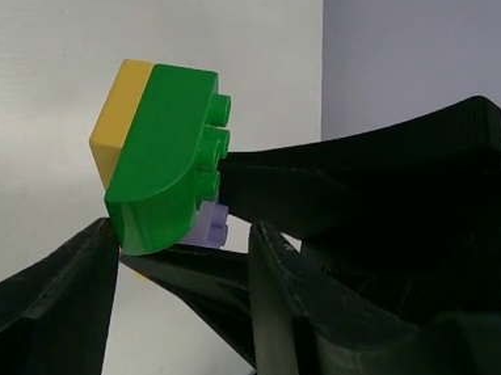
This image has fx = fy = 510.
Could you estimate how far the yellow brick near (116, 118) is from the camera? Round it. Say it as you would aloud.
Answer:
Five inches
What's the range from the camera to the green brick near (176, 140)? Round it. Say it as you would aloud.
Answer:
Five inches
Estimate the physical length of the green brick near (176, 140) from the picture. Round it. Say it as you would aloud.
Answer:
Two inches
